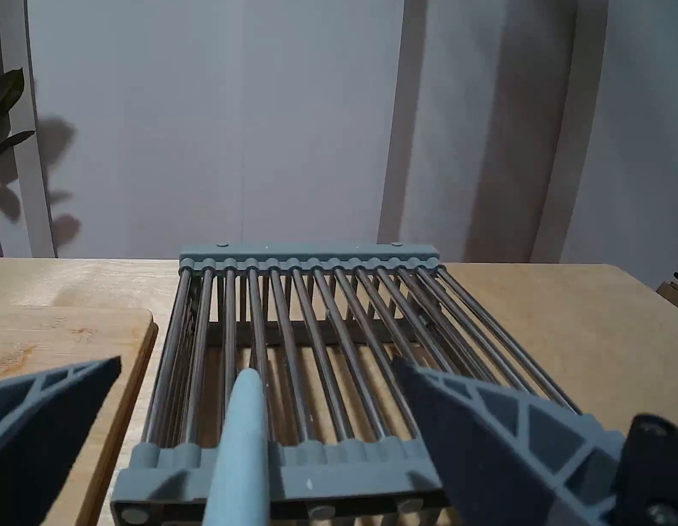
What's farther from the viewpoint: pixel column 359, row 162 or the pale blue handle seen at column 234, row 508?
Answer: pixel column 359, row 162
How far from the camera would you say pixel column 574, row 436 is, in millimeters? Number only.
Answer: 74
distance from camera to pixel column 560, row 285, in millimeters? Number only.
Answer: 541
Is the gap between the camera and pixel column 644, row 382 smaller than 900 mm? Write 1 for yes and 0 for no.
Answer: 1
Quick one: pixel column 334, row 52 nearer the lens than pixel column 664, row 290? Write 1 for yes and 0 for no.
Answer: 1
